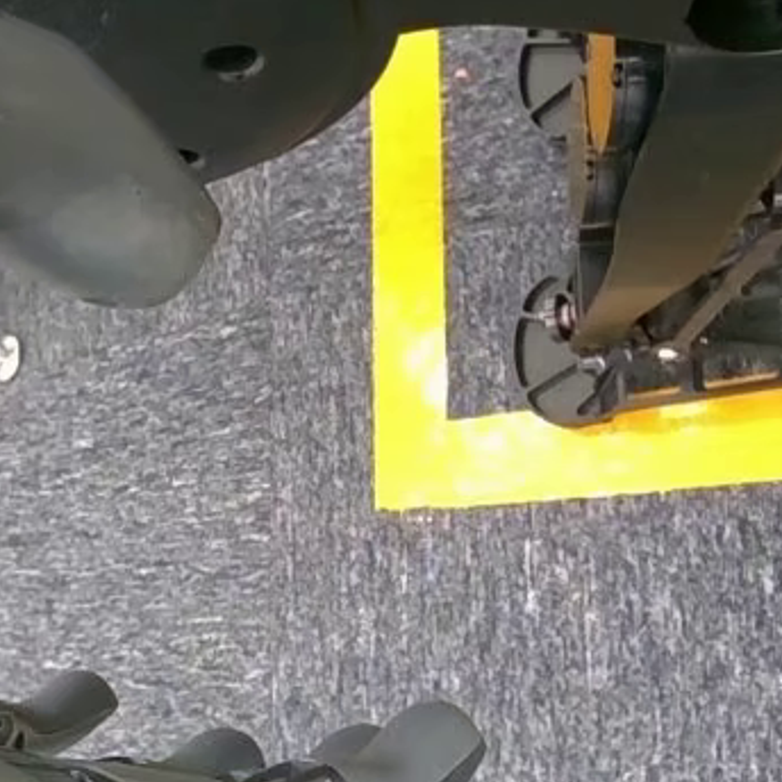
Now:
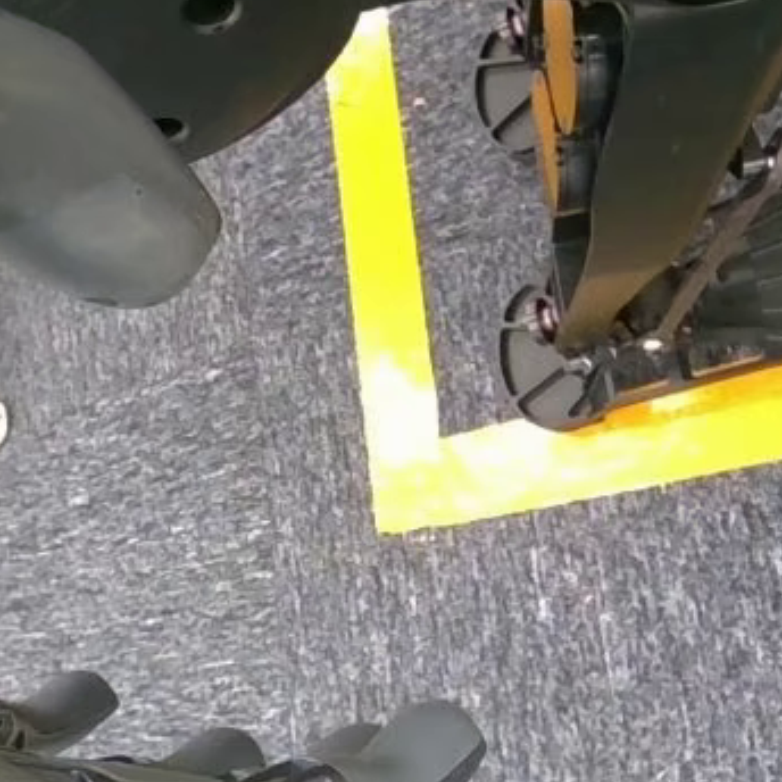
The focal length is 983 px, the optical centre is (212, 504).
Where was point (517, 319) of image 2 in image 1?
[535, 311]
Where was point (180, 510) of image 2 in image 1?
[183, 464]
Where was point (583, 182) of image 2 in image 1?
[610, 197]
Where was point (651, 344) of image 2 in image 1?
[666, 353]
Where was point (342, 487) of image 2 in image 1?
[344, 459]
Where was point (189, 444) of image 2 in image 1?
[198, 399]
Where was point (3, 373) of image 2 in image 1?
[18, 308]
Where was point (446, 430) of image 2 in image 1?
[454, 413]
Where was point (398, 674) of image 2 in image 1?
[383, 649]
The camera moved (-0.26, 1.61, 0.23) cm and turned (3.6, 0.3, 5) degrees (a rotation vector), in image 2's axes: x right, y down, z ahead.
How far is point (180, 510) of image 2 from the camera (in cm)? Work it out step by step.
Same point in image 1: (183, 464)
Lens distortion: small
Without the rotation = (183, 464) rotated by (-3.6, -0.3, -5) degrees = (177, 529)
Shift in y = 529 - 510 = 19 px
Pixels from centre = 529 - 504 = 25 px
Depth = (focal length * move down - pixels from centre * move ahead) / shift = (983 * 1.61 - 25 * 0.23) / 19 = (1582.63 - 5.75) / 19 = 1576.88 / 19 = 83.0 cm
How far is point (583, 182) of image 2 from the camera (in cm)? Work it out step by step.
Same point in image 1: (610, 197)
Lens distortion: small
Without the rotation = (610, 197) rotated by (-3.6, -0.3, -5) degrees = (572, 232)
Shift in y = 232 - 182 = 50 px
Pixels from centre = 232 - 504 = -272 px
Depth = (focal length * move down - pixels from centre * move ahead) / shift = (983 * 1.61 - (-272) * 0.23) / 50 = (1582.63 - (-62.56)) / 50 = 1645.19 / 50 = 32.9 cm
